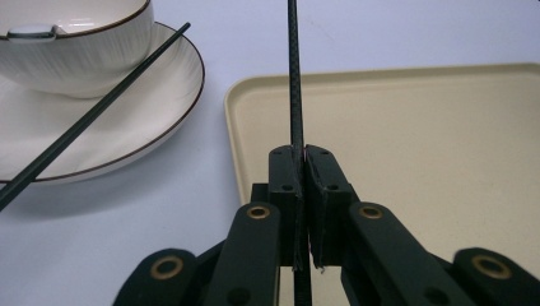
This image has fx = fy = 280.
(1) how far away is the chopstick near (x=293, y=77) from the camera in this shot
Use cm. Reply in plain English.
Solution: Roughly 12.8 centimeters from the viewpoint.
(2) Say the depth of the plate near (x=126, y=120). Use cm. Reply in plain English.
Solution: Close to 20.6 centimeters.
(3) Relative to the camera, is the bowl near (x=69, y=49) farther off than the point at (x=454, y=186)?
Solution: Nope
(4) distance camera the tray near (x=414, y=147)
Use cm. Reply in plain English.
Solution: Its depth is about 22.5 centimeters.
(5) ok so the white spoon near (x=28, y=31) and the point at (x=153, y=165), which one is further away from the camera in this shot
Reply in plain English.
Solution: The point at (x=153, y=165) is more distant.
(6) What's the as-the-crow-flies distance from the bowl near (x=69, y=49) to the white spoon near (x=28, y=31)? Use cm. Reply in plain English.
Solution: Looks like 3.5 centimeters.
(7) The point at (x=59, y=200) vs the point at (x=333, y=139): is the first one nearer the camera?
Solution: Yep
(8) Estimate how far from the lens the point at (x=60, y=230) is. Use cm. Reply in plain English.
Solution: It's roughly 15.8 centimeters from the lens.
